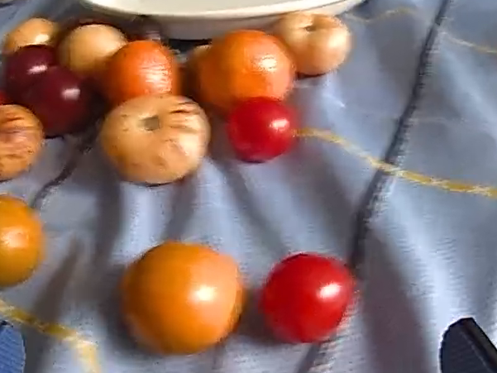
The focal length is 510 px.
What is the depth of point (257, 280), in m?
0.193
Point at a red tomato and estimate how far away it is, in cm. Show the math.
Pixel: (309, 297)
Edge pixels: (258, 298), (356, 298)
Apparent size = 356 − 258 = 98 px
Actual size ≈ 3.3 cm
Depth = focal length × actual size ÷ apparent size = 510 × 3.3 ÷ 98 = 17.2 cm
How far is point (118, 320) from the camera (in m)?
0.182
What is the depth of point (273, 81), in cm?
25.0
